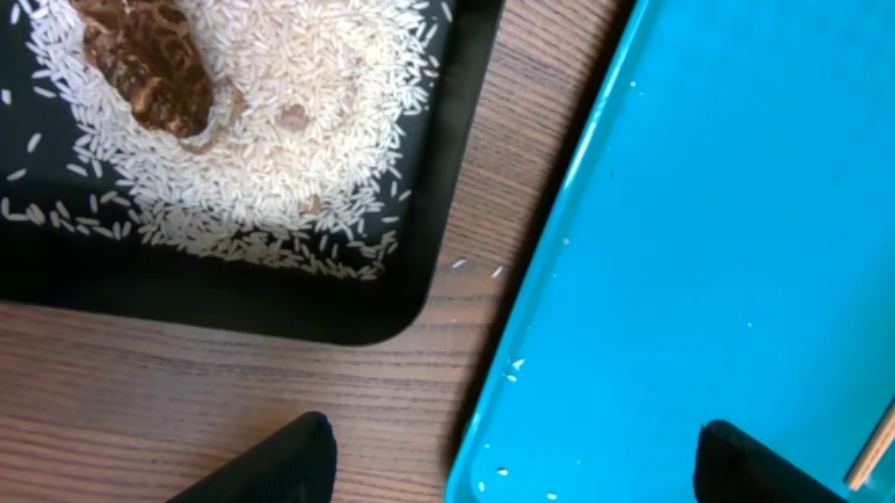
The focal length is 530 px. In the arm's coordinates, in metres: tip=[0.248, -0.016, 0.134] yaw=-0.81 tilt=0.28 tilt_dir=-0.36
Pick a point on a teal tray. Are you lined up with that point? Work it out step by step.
Teal tray: pixel (804, 167)
Going straight down, the gripper lands at: (442, 255)
Error right in the image ≈ 0.185 m
Error up in the image ≈ 0.019 m
Image right, in the arm's axes = (cos(yaw), sin(yaw)) = (cos(-0.81), sin(-0.81)) = (0.689, -0.724)
Image up, in the arm's axes = (-sin(yaw), cos(yaw)) = (0.724, 0.689)
Move = error right · image right + error up · image up = 0.185 · (0.689, -0.724) + 0.019 · (0.724, 0.689) = (0.141, -0.121) m
Goal = tip + move = (0.248, -0.016) + (0.141, -0.121) = (0.389, -0.137) m
Length of the move = √(0.141² + (-0.121)²) = 0.186 m
Lined up (within 0.02 m)? 0.186 ≥ 0.02, so no
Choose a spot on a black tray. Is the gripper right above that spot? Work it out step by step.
Black tray: pixel (64, 270)
Going straight down, the gripper lands at: (442, 255)
Error right in the image ≈ -0.129 m
Error up in the image ≈ -0.003 m
Image right, in the arm's axes = (cos(yaw), sin(yaw)) = (cos(-0.81), sin(-0.81)) = (0.689, -0.724)
Image up, in the arm's axes = (-sin(yaw), cos(yaw)) = (0.724, 0.689)
Move = error right · image right + error up · image up = -0.129 · (0.689, -0.724) + (-0.003) · (0.724, 0.689) = (-0.091, 0.091) m
Goal = tip + move = (0.248, -0.016) + (-0.091, 0.091) = (0.157, 0.075) m
Length of the move = √((-0.091)² + 0.091²) = 0.129 m
Lined up (within 0.02 m)? 0.129 ≥ 0.02, so no
